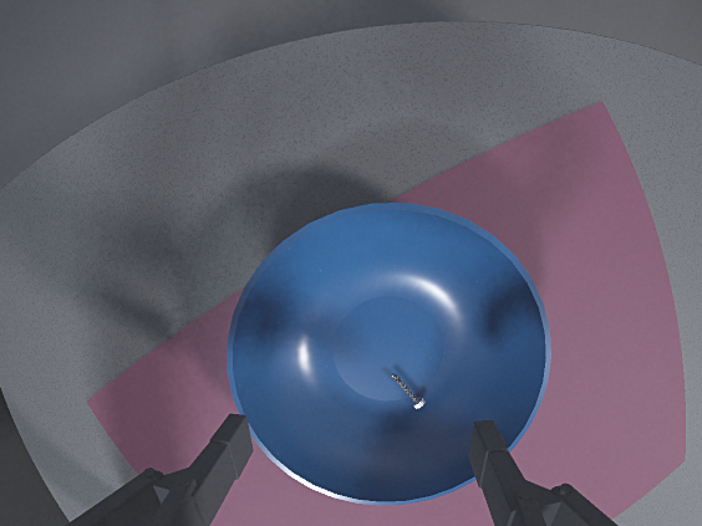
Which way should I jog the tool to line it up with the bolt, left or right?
Right
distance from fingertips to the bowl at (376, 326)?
2.6 inches
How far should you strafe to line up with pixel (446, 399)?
Right 1.9 inches
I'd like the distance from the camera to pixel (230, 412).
7.8 inches
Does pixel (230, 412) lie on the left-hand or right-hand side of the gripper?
Left
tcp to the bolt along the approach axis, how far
1.9 inches
